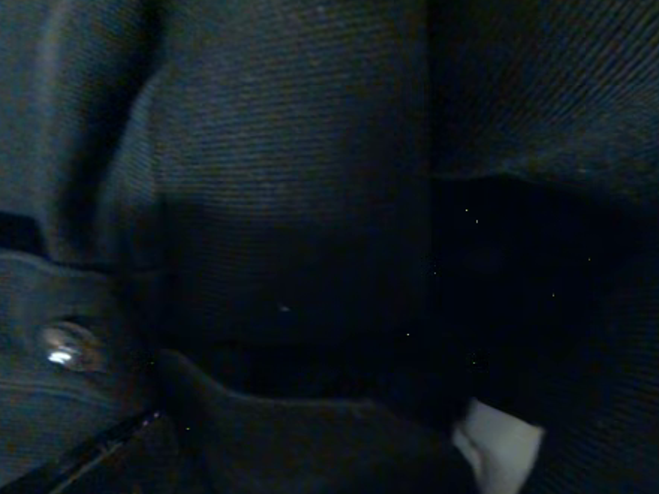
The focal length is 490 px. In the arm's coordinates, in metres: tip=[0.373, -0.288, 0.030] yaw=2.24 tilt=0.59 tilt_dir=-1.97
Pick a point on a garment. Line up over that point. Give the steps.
Garment: pixel (262, 178)
Going straight down, the gripper lands at: (393, 431)
Gap right in the image ≈ -0.018 m
Gap up in the image ≈ 0.048 m
Image right, in the arm's axes = (cos(yaw), sin(yaw)) = (cos(2.24), sin(2.24)) = (-0.620, 0.784)
Image up, in the arm's axes = (-sin(yaw), cos(yaw)) = (-0.784, -0.620)
Move = gap right * image right + gap up * image up = -0.018 * (-0.620, 0.784) + 0.048 * (-0.784, -0.620) = (-0.026, -0.044) m
Goal = tip + move = (0.373, -0.288) + (-0.026, -0.044) = (0.347, -0.332) m
Distance to move = sqrt((-0.026)^2 + (-0.044)^2) = 0.051 m
Already lined up (within 0.02 m)? 0.051 >= 0.02, so no
